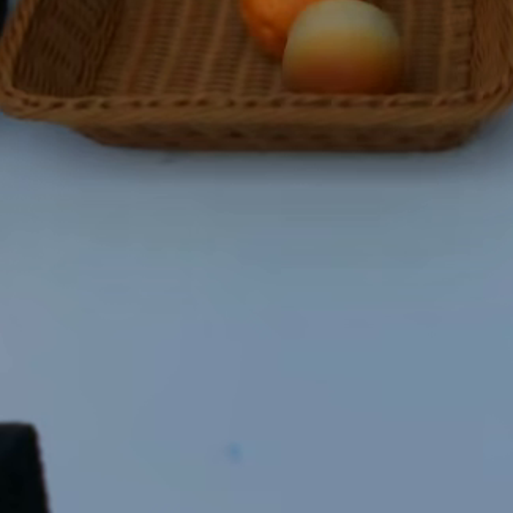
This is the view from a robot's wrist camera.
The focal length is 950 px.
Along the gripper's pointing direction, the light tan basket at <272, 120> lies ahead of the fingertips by 38.1 centimetres.
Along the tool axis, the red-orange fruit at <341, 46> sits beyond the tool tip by 40.1 centimetres.
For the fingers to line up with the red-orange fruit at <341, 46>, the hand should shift 2.4 centimetres to the left.
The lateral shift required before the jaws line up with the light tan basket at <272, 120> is 6.0 centimetres to the left.
